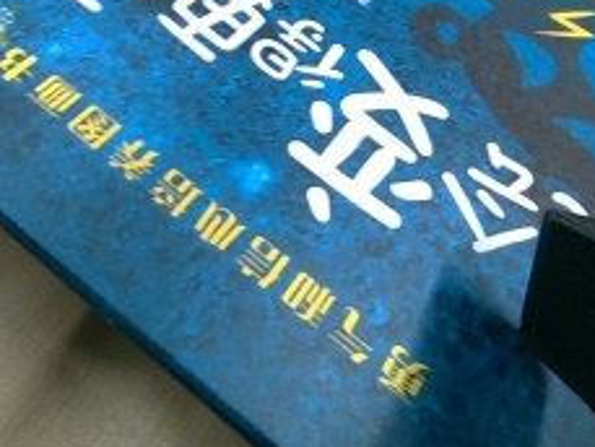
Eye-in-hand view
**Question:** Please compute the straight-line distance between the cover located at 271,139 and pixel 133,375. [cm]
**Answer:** 6.1 cm

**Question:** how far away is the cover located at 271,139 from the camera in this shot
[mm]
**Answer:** 97 mm

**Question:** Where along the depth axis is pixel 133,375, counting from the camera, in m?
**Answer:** 0.120 m

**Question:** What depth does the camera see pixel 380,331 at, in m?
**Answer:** 0.089 m

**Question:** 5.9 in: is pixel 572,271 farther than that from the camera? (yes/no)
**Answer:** no

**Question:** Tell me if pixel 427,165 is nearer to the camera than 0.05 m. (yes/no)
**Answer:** no

